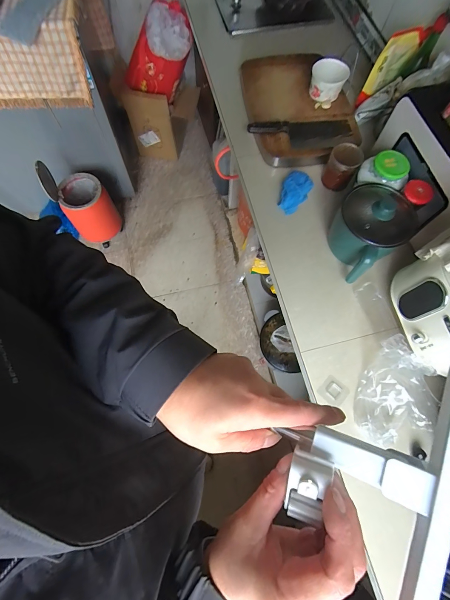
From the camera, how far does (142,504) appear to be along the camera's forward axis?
230 millimetres

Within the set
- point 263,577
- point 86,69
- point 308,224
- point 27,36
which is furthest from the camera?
point 86,69

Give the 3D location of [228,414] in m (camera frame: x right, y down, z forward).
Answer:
(0.003, 0.085, 0.209)

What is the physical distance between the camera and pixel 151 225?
1633 millimetres

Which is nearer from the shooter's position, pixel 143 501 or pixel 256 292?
pixel 143 501

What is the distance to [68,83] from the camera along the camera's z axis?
3.424ft

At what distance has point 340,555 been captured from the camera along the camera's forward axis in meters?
0.172

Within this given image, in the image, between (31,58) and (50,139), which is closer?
(31,58)

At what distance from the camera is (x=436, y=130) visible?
66.5 centimetres

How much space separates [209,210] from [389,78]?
988 millimetres

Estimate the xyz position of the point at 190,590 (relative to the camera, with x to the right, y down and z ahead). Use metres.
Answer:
(-0.026, 0.222, 0.216)

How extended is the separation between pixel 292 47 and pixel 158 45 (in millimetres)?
556

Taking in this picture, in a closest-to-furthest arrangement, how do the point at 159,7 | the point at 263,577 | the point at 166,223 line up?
the point at 263,577 → the point at 159,7 → the point at 166,223

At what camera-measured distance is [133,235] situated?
4.948ft

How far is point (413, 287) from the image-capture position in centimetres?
59.2

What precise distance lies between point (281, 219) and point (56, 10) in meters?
1.012

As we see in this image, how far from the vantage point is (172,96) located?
1.451 metres

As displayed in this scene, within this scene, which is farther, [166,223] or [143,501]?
[166,223]

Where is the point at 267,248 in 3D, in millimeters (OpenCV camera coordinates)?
(115, -139, 759)

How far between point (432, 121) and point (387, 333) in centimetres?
51.3

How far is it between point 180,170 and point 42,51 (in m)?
0.906

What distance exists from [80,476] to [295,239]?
0.690 metres

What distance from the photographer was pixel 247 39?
109.8 centimetres
